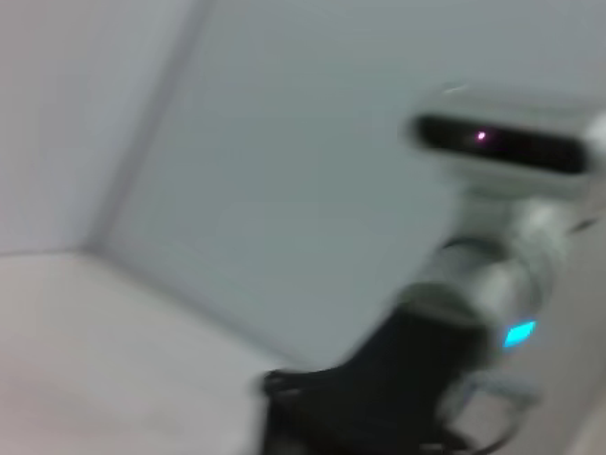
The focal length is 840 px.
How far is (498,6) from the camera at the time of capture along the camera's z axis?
0.838 meters

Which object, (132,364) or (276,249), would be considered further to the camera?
(276,249)

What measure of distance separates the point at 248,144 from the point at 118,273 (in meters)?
0.190

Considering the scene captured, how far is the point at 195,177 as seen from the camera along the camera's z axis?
3.019 feet

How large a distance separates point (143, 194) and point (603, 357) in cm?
51.9

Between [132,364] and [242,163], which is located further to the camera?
[242,163]

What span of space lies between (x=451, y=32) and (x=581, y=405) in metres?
0.408

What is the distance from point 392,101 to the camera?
2.841 feet

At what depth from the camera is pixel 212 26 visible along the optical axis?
35.70 inches

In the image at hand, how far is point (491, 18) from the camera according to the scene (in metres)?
0.840

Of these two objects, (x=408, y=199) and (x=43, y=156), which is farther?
(x=408, y=199)

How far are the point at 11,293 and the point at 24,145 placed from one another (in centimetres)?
12.2

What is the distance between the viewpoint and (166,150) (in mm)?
926

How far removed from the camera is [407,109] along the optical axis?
863mm

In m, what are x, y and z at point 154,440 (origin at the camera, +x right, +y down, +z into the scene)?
(-0.096, 0.139, 0.558)

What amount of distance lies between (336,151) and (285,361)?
0.224 meters

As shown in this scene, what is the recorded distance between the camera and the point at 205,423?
621 millimetres

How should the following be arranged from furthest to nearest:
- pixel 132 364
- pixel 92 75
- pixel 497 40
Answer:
pixel 497 40 > pixel 92 75 > pixel 132 364

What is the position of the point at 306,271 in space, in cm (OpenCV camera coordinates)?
(0.4, 4.7, 89.5)

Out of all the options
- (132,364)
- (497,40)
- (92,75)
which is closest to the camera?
(132,364)

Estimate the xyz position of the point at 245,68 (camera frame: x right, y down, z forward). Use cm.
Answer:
(-6.1, -17.0, 90.2)

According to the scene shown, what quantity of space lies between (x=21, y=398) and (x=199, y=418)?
14.1 cm

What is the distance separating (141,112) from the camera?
2.830ft
